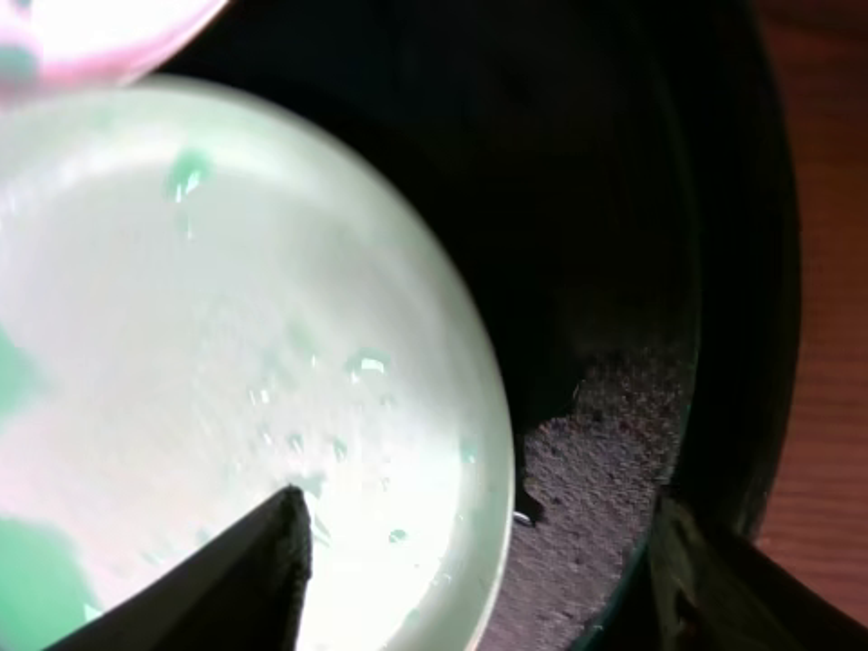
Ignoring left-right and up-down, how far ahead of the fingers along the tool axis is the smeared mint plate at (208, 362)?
6.8cm
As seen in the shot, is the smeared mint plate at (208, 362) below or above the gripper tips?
above
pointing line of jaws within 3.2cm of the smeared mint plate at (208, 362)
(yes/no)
no
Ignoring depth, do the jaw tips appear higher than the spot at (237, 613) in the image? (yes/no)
yes
